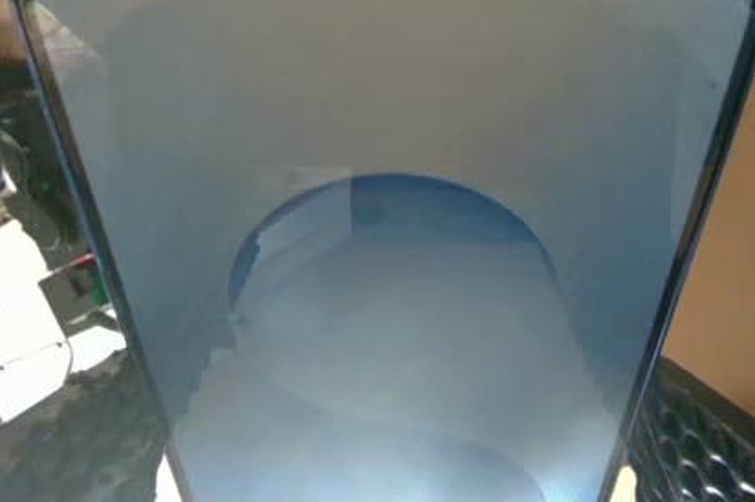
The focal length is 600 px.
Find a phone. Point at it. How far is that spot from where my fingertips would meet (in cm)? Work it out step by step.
Where the fingertips would meet: at (402, 384), depth ≈ 9.5 cm
Phone: at (393, 107), depth ≈ 6.5 cm
Ahead = object depth - fingertip depth = 6.5 - 9.5 = -3.0 cm
Right of the fingertips ≈ -0.1 cm
Down from the fingertips ≈ -4.1 cm
Total distance = sqrt(ahead^2 + right^2 + down^2) = sqrt((-3.0)^2 + (-0.1)^2 + (-4.1)^2) = 5.1 cm
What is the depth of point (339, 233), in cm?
7.2
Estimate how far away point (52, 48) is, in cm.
6.1
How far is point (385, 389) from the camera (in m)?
0.085
